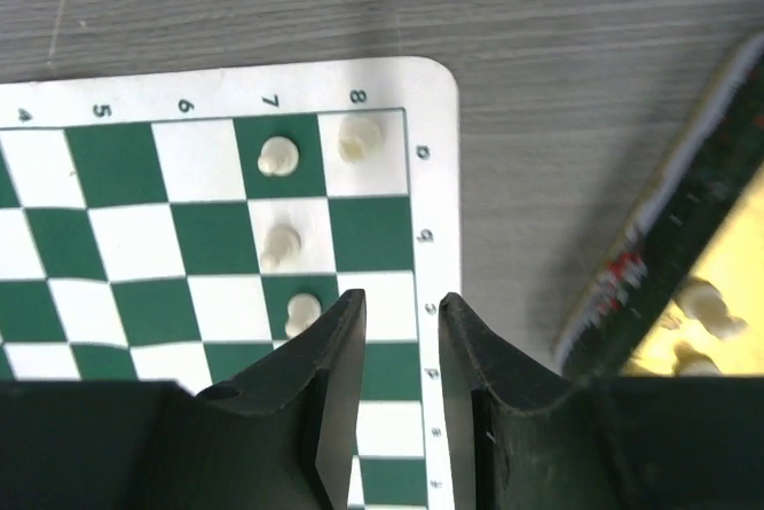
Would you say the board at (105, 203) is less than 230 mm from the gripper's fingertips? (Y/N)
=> Y.
